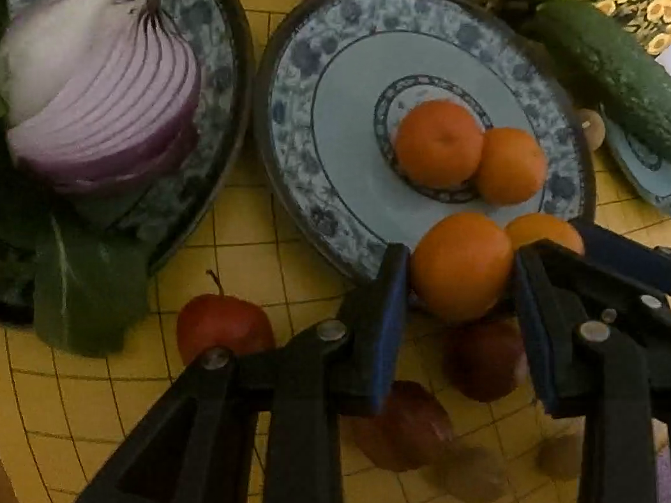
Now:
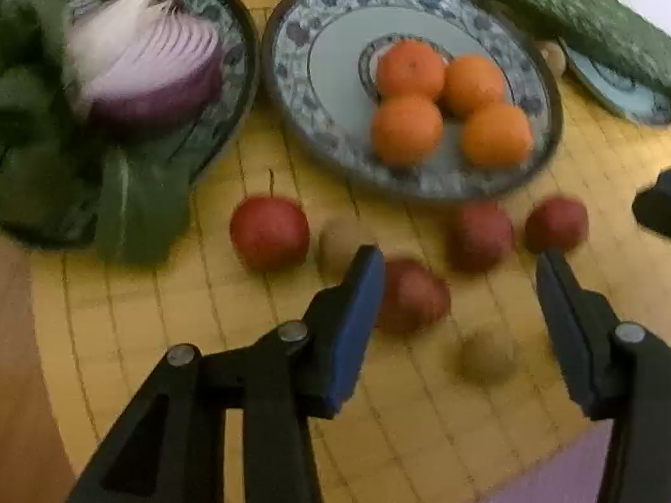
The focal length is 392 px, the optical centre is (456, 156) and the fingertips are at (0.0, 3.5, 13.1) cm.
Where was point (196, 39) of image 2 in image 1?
[166, 70]
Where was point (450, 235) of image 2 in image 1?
[456, 356]
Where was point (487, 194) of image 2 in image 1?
[507, 306]
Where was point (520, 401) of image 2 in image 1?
out of view
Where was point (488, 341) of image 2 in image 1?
[480, 463]
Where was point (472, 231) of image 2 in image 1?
[481, 353]
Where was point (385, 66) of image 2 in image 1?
[411, 127]
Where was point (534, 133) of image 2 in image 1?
[563, 223]
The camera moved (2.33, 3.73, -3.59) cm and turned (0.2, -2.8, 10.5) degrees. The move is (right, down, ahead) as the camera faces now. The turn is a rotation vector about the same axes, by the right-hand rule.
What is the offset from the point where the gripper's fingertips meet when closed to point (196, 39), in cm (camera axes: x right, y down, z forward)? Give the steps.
Same point in image 1: (166, 70)
Lens distortion: too large to triangulate
Estimated depth ~ 12.1 cm
Right of the camera ~ -10.0 cm
Down from the camera ~ -4.5 cm
Offset = (right, down, depth) - fingertips = (-10.0, -4.5, 12.1) - (0.0, 3.5, 13.1) = (-10.0, -8.0, -1.0) cm
Between the fingers? no
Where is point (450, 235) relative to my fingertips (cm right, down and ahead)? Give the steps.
Same point in image 1: (456, 356)
Lens distortion: too large to triangulate
Estimated depth ~ 16.0 cm
Right of the camera = (x - centre x) * depth / focal length = (450 - 456) * 16.0 / 392 = -0.2 cm
Down from the camera = (y - centre y) * depth / focal length = (235 - 156) * 16.0 / 392 = 3.2 cm
Offset = (right, down, depth) - fingertips = (-0.2, 3.2, 16.0) - (0.0, 3.5, 13.1) = (-0.2, -0.3, 2.9) cm
Between the fingers? no
